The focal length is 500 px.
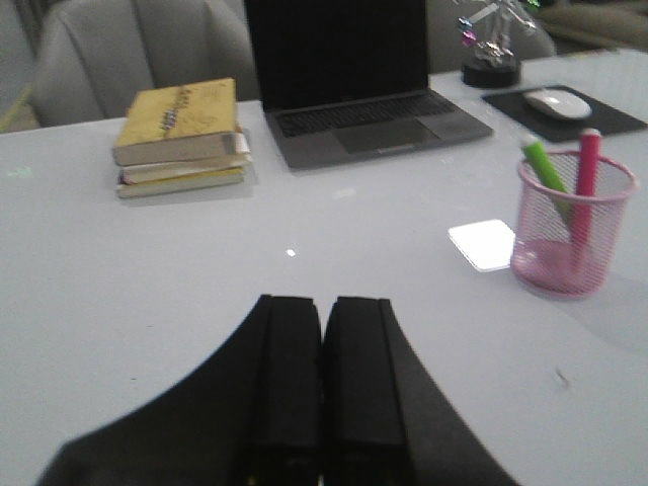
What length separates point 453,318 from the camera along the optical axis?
0.422 metres

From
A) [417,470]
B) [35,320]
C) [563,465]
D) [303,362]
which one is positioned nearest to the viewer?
[417,470]

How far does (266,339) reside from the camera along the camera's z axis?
9.7cm

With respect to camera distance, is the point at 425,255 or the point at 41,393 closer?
the point at 41,393

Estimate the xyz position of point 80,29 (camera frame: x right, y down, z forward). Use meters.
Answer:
(-0.507, -0.396, 1.040)

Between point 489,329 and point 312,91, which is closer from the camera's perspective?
point 489,329

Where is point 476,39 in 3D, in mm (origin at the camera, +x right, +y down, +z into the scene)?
(274, -327, 904)

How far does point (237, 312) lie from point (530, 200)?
0.269 meters

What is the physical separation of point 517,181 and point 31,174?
0.661 meters

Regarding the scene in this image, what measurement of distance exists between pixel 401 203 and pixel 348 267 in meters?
0.139

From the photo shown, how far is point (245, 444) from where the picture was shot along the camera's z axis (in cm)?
7.0

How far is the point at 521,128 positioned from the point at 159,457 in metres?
0.784

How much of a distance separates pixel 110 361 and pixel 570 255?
0.384 metres

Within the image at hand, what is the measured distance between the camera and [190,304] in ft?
1.493

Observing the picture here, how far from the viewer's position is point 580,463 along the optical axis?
0.309 meters

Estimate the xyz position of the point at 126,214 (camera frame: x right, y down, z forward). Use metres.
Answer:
(-0.239, -0.008, 0.601)

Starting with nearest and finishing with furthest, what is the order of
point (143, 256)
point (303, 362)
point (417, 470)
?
1. point (417, 470)
2. point (303, 362)
3. point (143, 256)

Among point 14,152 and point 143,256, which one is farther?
point 14,152

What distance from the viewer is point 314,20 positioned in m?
0.798

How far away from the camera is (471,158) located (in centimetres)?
67.7

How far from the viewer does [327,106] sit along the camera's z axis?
0.847 m

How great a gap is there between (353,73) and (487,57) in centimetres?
26.3

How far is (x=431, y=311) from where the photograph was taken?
0.431 meters
